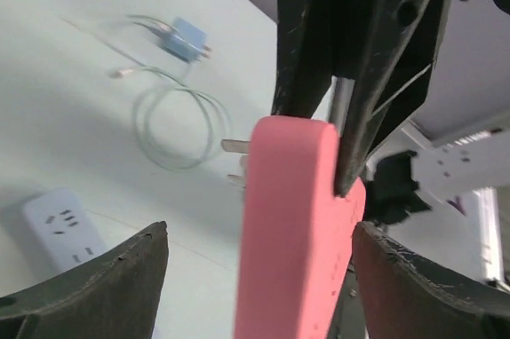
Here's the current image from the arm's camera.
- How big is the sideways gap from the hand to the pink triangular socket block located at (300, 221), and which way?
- 1.7cm right
